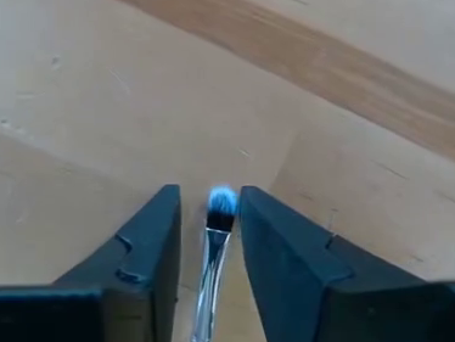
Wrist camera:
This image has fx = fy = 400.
- How far is the brush seen at (222,205) laterally from where the fingertips are? (Unit: centimeters)
- About 0.1 cm right.
- Work out how far the brush seen at (222,205) is from the camera's viewpoint. (Unit: centimeters)
- Approximately 10.6 cm.
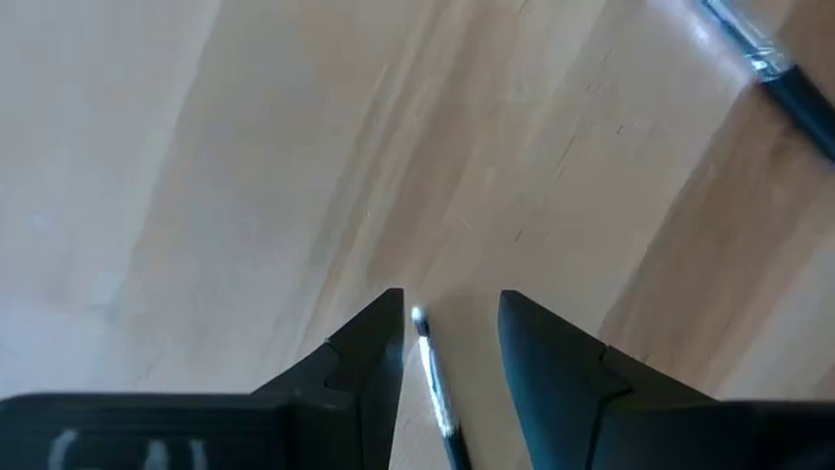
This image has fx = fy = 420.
- How far is the thin brush seen at (445,415) laterally from where the fingertips are? (Unit: centimeters)
- About 0.3 cm left.
- Work out how far the thin brush seen at (445,415) is from the camera's viewpoint. (Unit: centimeters)
- Approximately 12.7 cm.
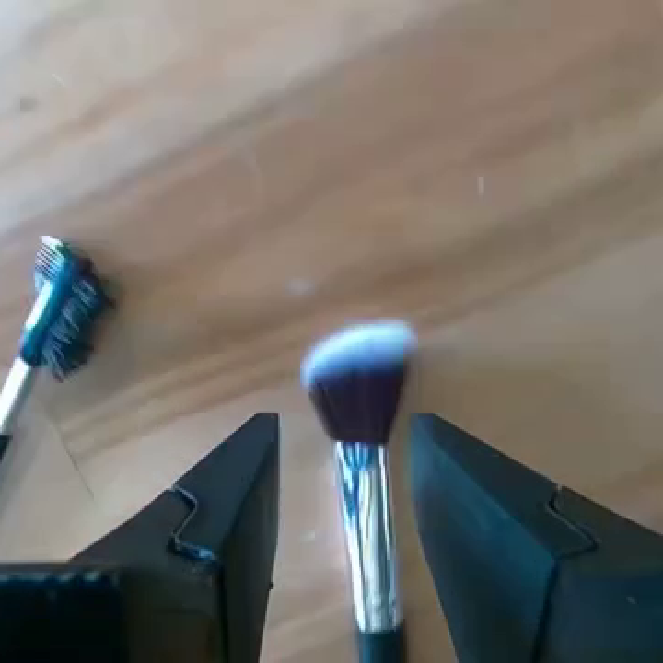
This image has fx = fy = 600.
- How far is the light-tipped brush seen at (356,361) laterally from where the fingertips are? (Unit: centimeters)
- About 0.4 cm right.
- Work out how far the light-tipped brush seen at (356,361) is from the camera's viewpoint. (Unit: centimeters)
- Approximately 14.3 cm.
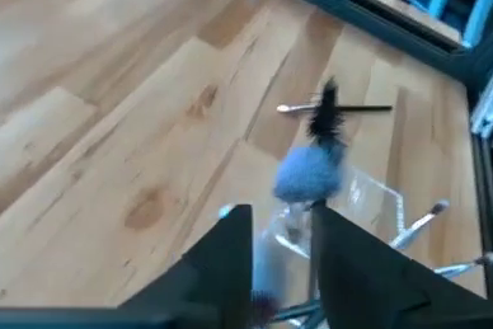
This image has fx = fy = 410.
- How far is the thin brush seen at (491,258) laterally from where the fingertips are? (Unit: centimeters)
- About 19.0 cm right.
- Work out how far the thin brush seen at (491,258) is from the camera's viewpoint. (Unit: centimeters)
- Approximately 34.3 cm.
